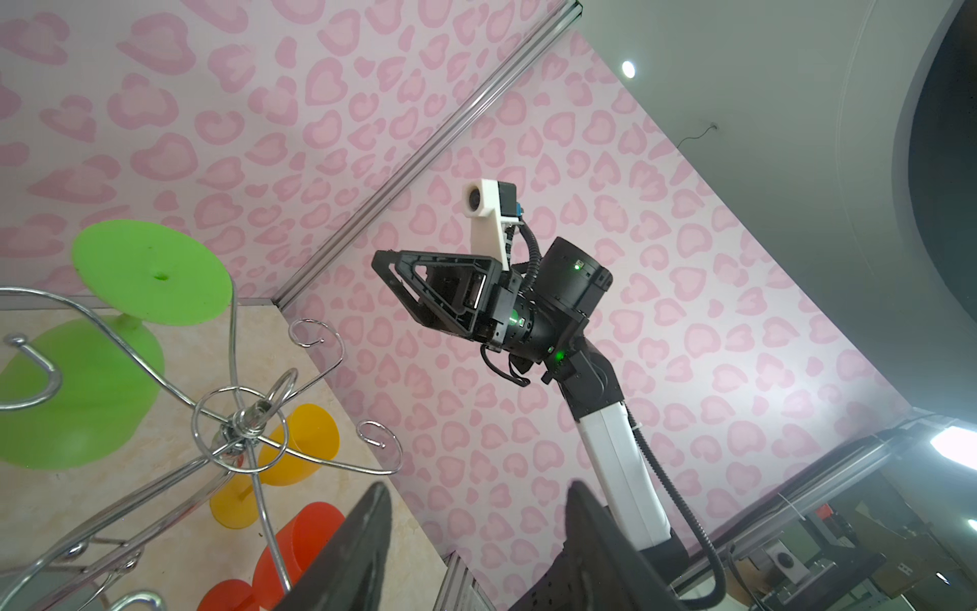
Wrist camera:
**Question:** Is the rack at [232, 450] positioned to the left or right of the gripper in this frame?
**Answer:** left

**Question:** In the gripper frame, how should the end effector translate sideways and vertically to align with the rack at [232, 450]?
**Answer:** left: 0.147 m; down: 0.080 m

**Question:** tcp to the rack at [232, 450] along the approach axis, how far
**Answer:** approx. 0.090 m

